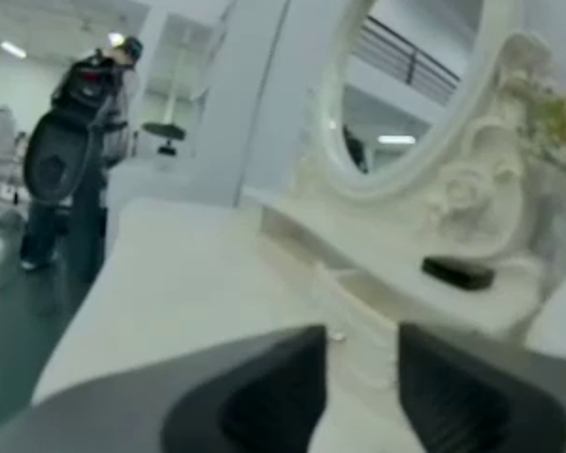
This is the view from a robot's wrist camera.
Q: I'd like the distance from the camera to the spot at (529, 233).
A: 9.8 in
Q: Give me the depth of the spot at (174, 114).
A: 132.0 in
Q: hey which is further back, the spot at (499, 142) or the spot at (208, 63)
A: the spot at (208, 63)
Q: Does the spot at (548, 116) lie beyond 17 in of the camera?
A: no
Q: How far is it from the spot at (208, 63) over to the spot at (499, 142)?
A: 64.5 in
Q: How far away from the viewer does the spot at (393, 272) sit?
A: 10.9 in
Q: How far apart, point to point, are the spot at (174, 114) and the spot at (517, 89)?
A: 146.0 in
